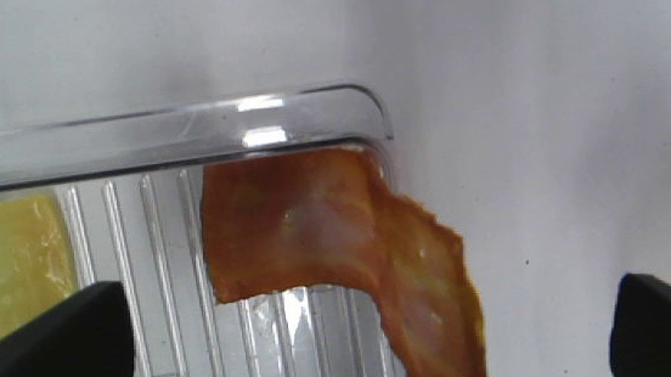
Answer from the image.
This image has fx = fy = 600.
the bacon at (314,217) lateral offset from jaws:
left 1.7 centimeters
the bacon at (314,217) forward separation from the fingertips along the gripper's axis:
6.1 centimeters
